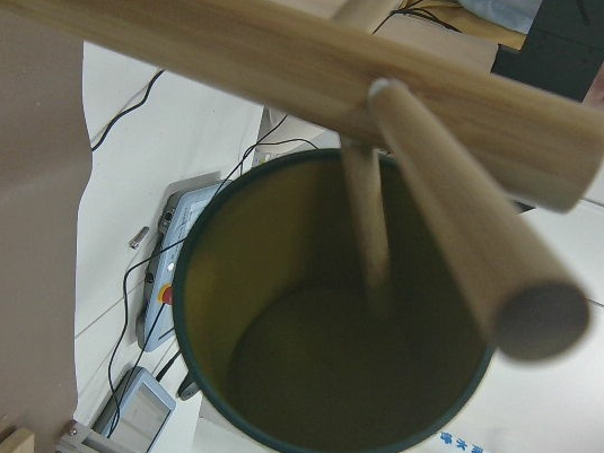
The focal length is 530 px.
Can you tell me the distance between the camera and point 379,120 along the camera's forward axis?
0.10 m

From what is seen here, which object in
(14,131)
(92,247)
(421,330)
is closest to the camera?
(421,330)

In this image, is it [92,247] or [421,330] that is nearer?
[421,330]

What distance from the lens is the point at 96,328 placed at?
30.57 inches

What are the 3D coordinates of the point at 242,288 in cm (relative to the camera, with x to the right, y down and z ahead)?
(-1.9, 1.9, 16.3)

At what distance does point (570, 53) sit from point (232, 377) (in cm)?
83.8

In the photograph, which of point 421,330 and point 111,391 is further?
point 111,391

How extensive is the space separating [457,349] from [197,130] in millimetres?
764

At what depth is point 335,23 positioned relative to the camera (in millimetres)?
126

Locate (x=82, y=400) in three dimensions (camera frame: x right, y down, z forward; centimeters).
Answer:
(-34.5, 27.4, 82.3)

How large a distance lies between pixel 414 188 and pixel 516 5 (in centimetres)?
134.3

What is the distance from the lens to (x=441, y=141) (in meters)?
0.08

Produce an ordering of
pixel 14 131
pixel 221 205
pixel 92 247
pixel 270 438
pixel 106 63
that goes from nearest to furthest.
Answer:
pixel 270 438 < pixel 221 205 < pixel 14 131 < pixel 106 63 < pixel 92 247

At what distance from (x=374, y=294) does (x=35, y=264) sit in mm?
343

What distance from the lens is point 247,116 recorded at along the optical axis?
1.03 metres

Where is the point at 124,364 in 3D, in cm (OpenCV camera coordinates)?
(-30.9, 24.1, 91.5)

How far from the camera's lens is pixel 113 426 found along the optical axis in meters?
0.88

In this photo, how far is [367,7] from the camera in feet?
0.43

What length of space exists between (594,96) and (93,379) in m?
1.26

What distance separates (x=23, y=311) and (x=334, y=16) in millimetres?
393

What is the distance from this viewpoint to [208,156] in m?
0.93

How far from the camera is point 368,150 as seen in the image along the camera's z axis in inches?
5.21

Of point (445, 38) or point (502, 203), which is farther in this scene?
point (445, 38)
